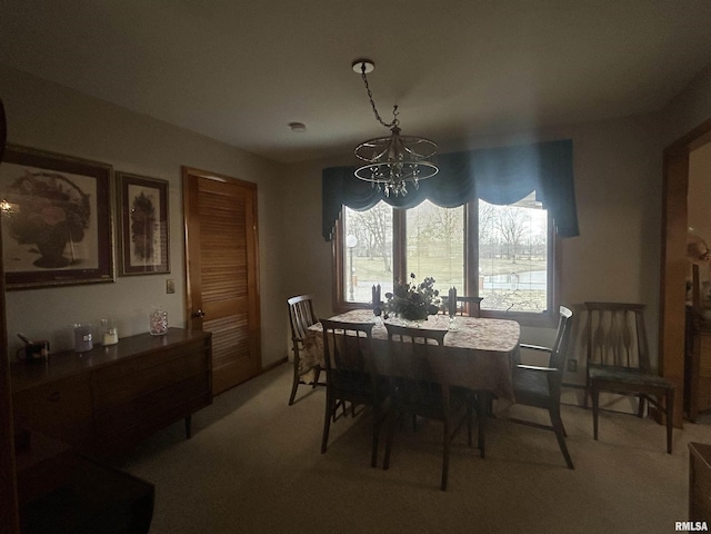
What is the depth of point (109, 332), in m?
2.461
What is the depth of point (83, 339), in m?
2.275
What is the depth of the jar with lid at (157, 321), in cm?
274.0
